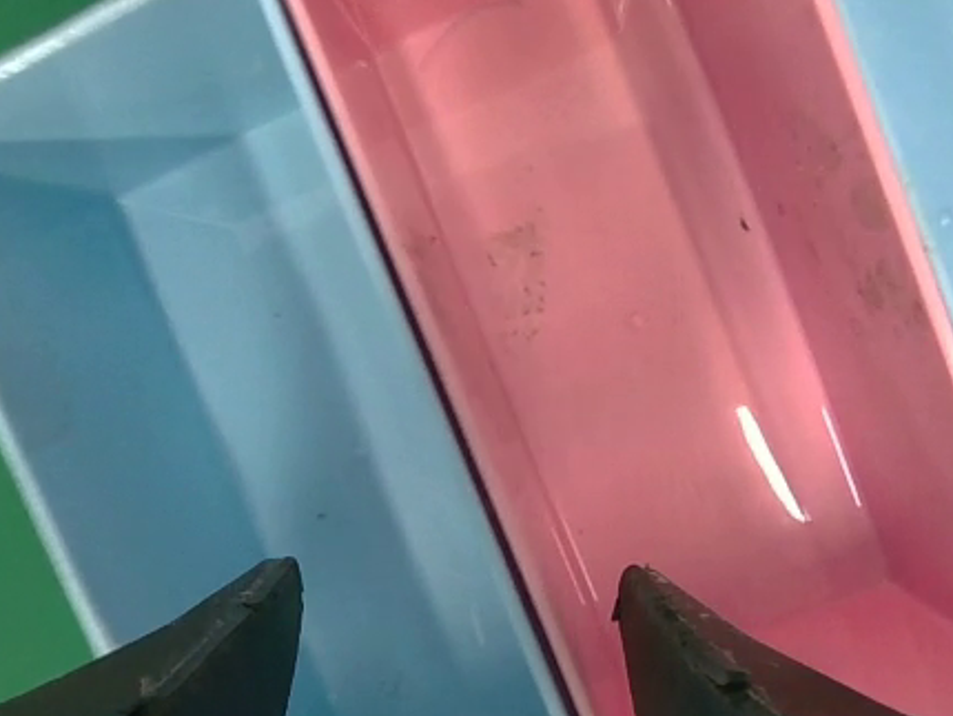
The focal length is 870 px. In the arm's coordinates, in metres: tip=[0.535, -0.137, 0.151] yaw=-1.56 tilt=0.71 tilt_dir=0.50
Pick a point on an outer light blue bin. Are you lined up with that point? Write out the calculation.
Outer light blue bin: at (129, 213)
Spot straight below the gripper: (573, 466)
Offset right in the picture ≈ -0.120 m
Offset up in the picture ≈ 0.060 m
Picture right, in the arm's axes = (cos(yaw), sin(yaw)) = (cos(-1.56), sin(-1.56)) = (0.011, -1.000)
Picture up, in the arm's axes = (-sin(yaw), cos(yaw)) = (1.000, 0.011)
Move = offset right * picture right + offset up * picture up = -0.120 * (0.011, -1.000) + 0.060 * (1.000, 0.011) = (0.059, 0.121) m
Goal = tip + move = (0.535, -0.137) + (0.059, 0.121) = (0.594, -0.016) m
Length of the move = sqrt(0.059^2 + 0.121^2) = 0.135 m
Lined up (within 0.02 m)? 0.135 >= 0.02, so no
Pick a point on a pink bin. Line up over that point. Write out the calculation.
Pink bin: at (608, 125)
Spot straight below the gripper: (573, 466)
Offset right in the picture ≈ 0.001 m
Offset up in the picture ≈ 0.082 m
Picture right, in the arm's axes = (cos(yaw), sin(yaw)) = (cos(-1.56), sin(-1.56)) = (0.011, -1.000)
Picture up, in the arm's axes = (-sin(yaw), cos(yaw)) = (1.000, 0.011)
Move = offset right * picture right + offset up * picture up = 0.001 * (0.011, -1.000) + 0.082 * (1.000, 0.011) = (0.082, 0.000) m
Goal = tip + move = (0.535, -0.137) + (0.082, 0.000) = (0.617, -0.137) m
Length of the move = sqrt(0.082^2 + 0.000^2) = 0.082 m
Lined up before moving (within 0.02 m)? 0.082 >= 0.02, so no
